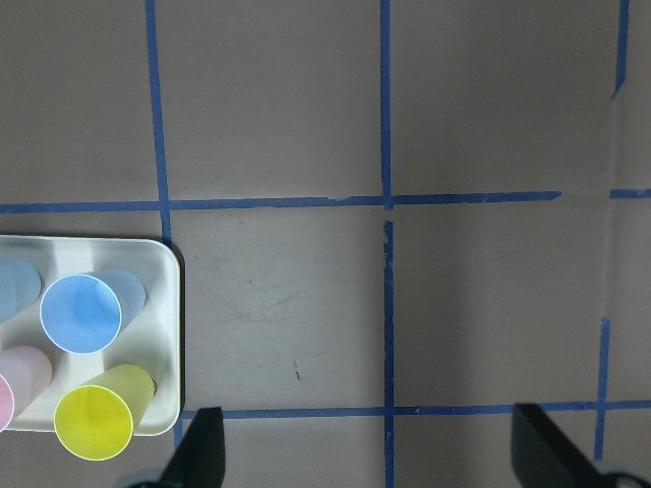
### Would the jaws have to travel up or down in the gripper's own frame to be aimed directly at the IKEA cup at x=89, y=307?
down

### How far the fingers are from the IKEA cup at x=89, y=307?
0.430 m

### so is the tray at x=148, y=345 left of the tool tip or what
yes

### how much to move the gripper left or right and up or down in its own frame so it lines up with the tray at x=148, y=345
left: 0.217 m; down: 0.095 m

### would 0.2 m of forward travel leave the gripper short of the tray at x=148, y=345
yes

